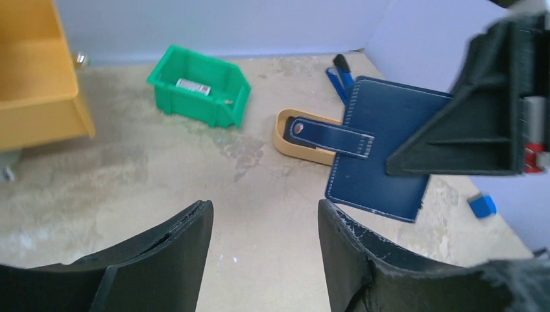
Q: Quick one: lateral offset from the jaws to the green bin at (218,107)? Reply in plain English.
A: Taken left-right from the claw, the green bin at (218,107) is located 10.4 centimetres left.
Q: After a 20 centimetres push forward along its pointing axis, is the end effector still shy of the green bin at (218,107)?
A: Yes
